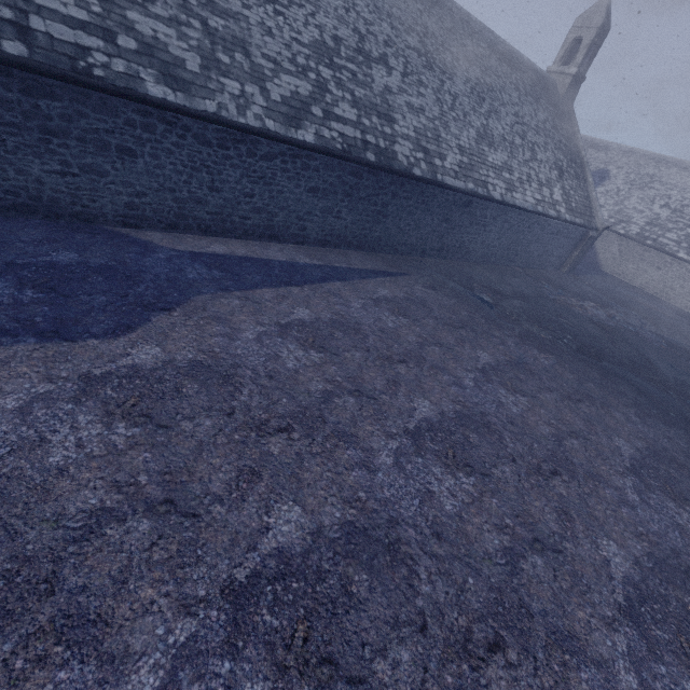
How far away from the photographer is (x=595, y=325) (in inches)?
561

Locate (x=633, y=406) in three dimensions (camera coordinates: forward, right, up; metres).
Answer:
(9.03, 7.55, -1.62)

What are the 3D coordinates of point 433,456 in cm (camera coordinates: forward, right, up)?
(538, 139, -174)

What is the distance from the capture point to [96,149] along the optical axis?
7.26m

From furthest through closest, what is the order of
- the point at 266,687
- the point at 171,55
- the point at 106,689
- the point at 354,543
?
1. the point at 171,55
2. the point at 354,543
3. the point at 266,687
4. the point at 106,689

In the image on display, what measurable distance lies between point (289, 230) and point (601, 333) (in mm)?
12460

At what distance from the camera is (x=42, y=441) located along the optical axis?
3766 mm

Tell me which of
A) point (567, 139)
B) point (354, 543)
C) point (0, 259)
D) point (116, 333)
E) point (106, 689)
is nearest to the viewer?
point (106, 689)

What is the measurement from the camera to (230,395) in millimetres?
5121

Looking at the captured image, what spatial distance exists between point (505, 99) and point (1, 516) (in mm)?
21451

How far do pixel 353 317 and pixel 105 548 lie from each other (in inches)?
244

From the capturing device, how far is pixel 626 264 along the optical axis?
26.7 metres

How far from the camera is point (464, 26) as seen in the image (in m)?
15.5

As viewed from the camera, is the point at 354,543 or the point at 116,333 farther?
the point at 116,333

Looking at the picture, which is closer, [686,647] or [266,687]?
[266,687]

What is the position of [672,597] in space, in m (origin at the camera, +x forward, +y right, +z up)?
(4.62, 4.39, -3.39)

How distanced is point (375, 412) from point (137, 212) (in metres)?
7.47

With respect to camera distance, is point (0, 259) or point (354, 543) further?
point (0, 259)

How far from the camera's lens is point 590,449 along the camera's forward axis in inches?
270

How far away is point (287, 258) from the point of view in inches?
393

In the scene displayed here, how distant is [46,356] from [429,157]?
12.3 meters

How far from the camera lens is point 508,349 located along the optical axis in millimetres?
9531

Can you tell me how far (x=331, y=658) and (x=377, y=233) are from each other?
1174 centimetres
